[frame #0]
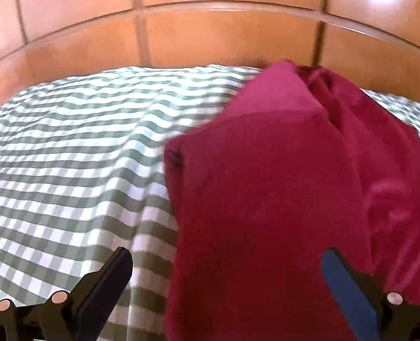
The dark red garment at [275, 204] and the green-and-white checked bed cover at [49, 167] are 325mm apart.
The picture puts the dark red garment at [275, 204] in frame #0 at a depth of 181mm.
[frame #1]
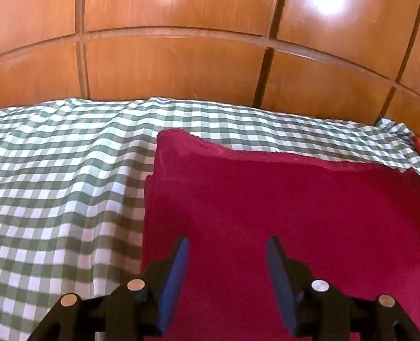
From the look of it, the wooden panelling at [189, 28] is 408mm from the camera.
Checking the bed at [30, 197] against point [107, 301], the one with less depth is point [107, 301].
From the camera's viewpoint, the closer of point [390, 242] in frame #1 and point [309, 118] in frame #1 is point [390, 242] in frame #1.
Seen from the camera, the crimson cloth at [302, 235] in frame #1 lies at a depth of 195mm.
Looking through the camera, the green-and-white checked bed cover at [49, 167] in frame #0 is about 298mm away.
